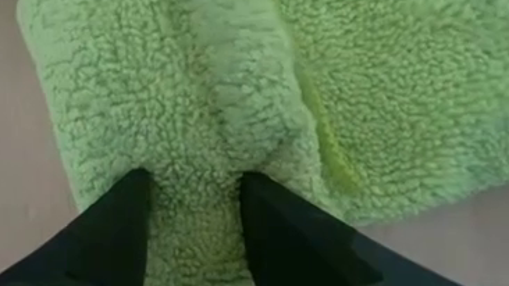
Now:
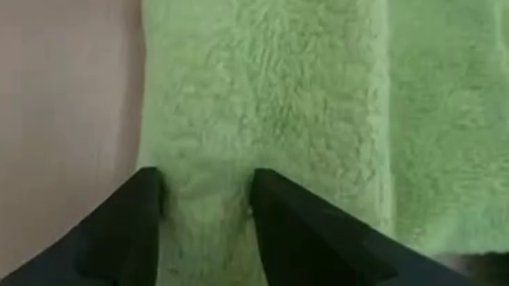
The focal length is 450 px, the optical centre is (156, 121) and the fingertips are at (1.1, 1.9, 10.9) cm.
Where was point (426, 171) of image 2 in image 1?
[412, 97]
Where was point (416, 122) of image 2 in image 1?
[386, 41]
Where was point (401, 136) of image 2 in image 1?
[375, 64]
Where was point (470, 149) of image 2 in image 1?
[462, 52]
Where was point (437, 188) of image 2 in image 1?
[430, 114]
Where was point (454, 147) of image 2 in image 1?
[440, 58]
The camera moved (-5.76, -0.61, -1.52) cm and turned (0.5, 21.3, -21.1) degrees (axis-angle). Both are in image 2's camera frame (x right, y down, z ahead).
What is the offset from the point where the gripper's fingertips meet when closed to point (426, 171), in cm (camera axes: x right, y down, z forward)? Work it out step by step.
Match in image 1: (412, 97)
Lens distortion: small
With the camera's turn undone = (412, 97) rotated by (-0.5, -21.3, 21.1) degrees = (217, 158)
Disparity in x = 217 - 426 = -209 px
Pixels from centre = 217 - 156 = 61 px
Depth = (focal length * move right - pixels from centre * move ahead) / disparity = (450 * (-5.76) - 61 * (-1.52)) / (-209) = (-2592 - (-92.72)) / (-209) = -2499.28 / (-209) = 12.0 cm
Right of the camera = (x - centre x) * depth / focal length = (426 - 156) * 12.0 / 450 = 7.2 cm
Down from the camera = (y - centre y) * depth / focal length = (171 - 121) * 12.0 / 450 = 1.3 cm
From the fingertips = (right, down, depth) - fingertips = (7.2, 1.3, 12.0) - (1.1, 1.9, 10.9) = (6.1, -0.6, 1.1) cm
Between the fingers? no
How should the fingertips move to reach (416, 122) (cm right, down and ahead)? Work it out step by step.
Match in image 1: (386, 41)
Lens distortion: small
With the camera's turn undone = (386, 41) rotated by (-0.5, -21.3, 21.1) degrees = (215, 103)
Disparity in x = 215 - 416 = -201 px
Pixels from centre = 215 - 156 = 59 px
Depth = (focal length * move right - pixels from centre * move ahead) / disparity = (450 * (-5.76) - 59 * (-1.52)) / (-201) = (-2592 - (-89.68)) / (-201) = -2502.32 / (-201) = 12.4 cm
Right of the camera = (x - centre x) * depth / focal length = (416 - 156) * 12.4 / 450 = 7.2 cm
Down from the camera = (y - centre y) * depth / focal length = (122 - 121) * 12.4 / 450 = 0.0 cm
From the fingertips = (right, down, depth) - fingertips = (7.2, 0.0, 12.4) - (1.1, 1.9, 10.9) = (6.1, -1.9, 1.5) cm
Between the fingers? no
